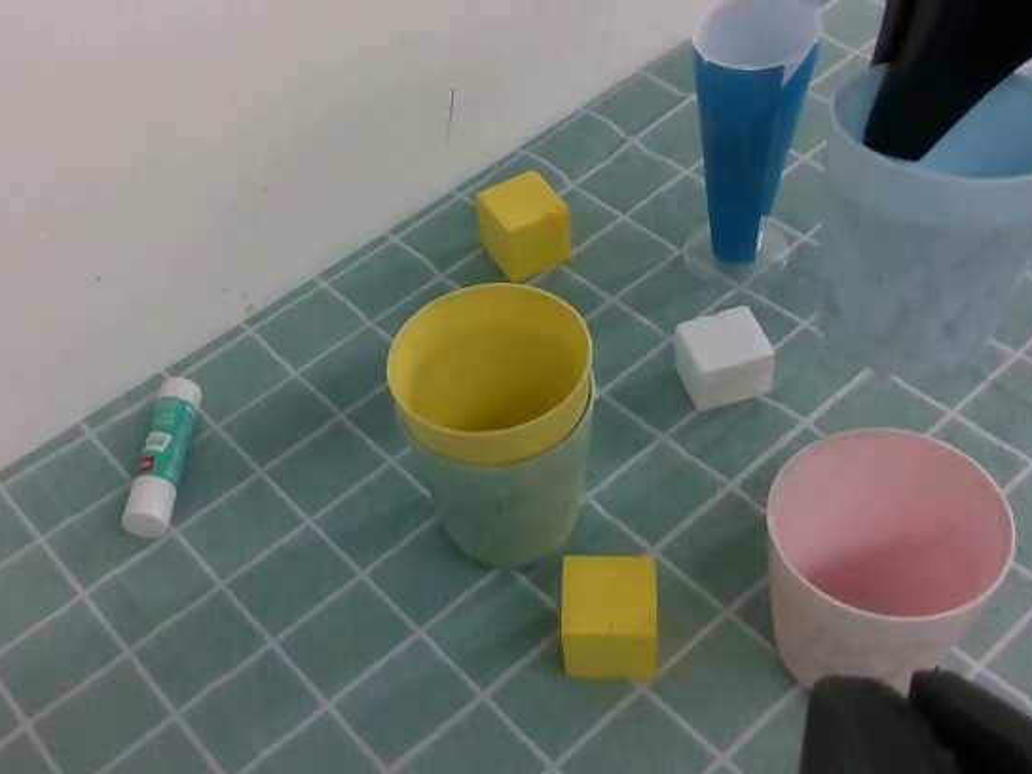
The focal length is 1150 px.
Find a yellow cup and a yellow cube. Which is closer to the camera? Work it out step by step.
Yellow cup: pixel (490, 365), depth ≈ 47.2 cm
Yellow cube: pixel (522, 213), depth ≈ 58.6 cm
Compare the depths: 47.2 < 58.6
Closer to the camera: yellow cup
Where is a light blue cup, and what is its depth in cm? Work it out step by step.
Position in the image: (511, 513)
Endpoints: (432, 496), (584, 478)
Size in the image = √((584 - 432)² + (496 - 478)²) = 153 px
True size ≈ 6.2 cm
Distance from the camera = focal length · true size / size in the image = 1150 · 6.2 / 153 = 46.6 cm
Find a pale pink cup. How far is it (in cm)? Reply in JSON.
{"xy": [890, 526], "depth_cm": 43.7}
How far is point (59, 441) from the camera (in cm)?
58.4
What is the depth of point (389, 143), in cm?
62.4
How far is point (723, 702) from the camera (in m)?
0.45
